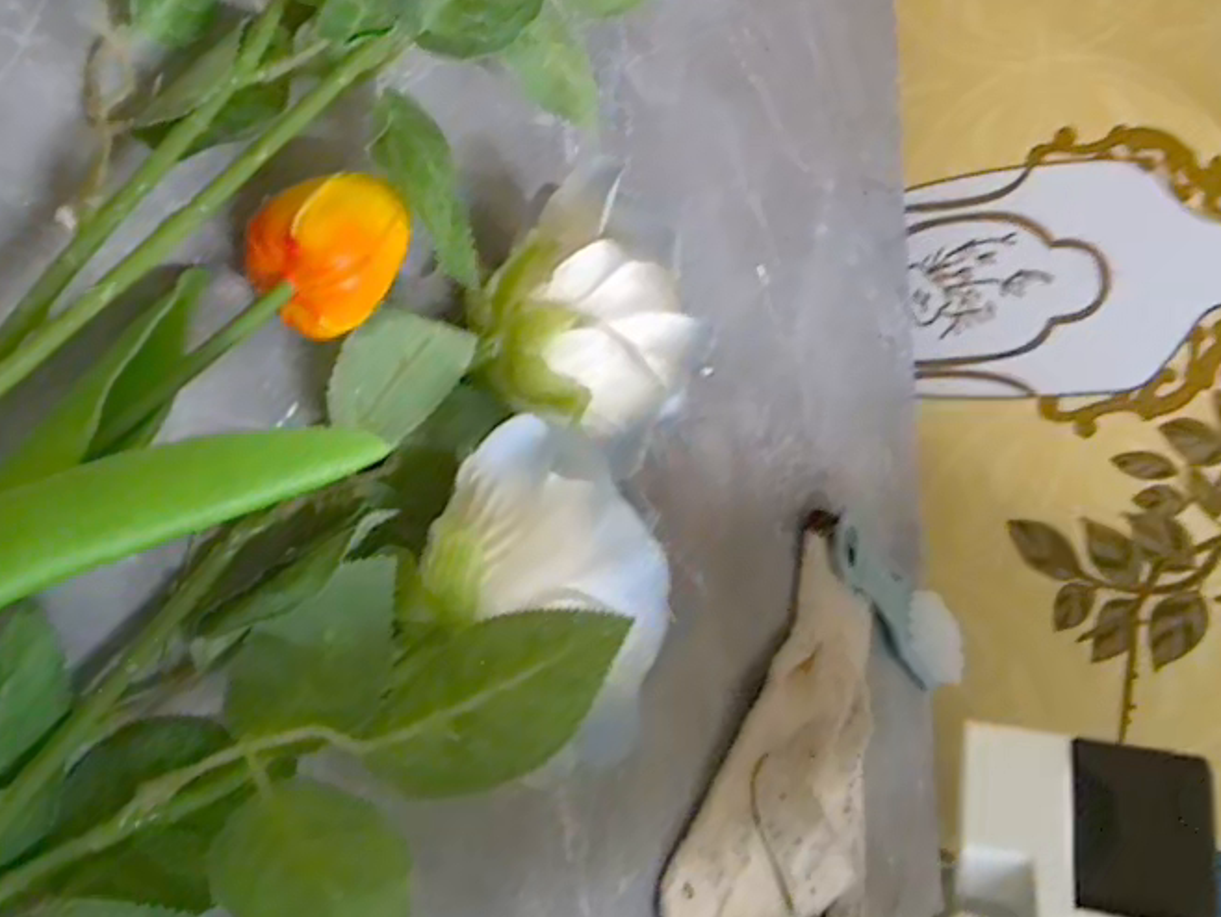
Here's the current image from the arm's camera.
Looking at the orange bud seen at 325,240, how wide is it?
The orange bud seen at 325,240 has a width of 3.4 cm.
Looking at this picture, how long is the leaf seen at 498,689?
In the real world, the longest dimension of the leaf seen at 498,689 is about 5.5 cm.
